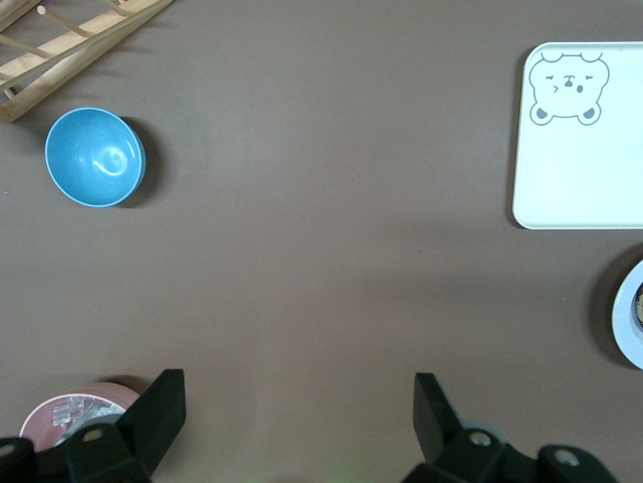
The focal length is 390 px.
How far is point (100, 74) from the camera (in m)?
0.562
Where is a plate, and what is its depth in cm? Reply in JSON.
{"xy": [579, 160], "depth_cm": 58.4}
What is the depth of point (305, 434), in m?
0.662
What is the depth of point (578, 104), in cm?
56.9
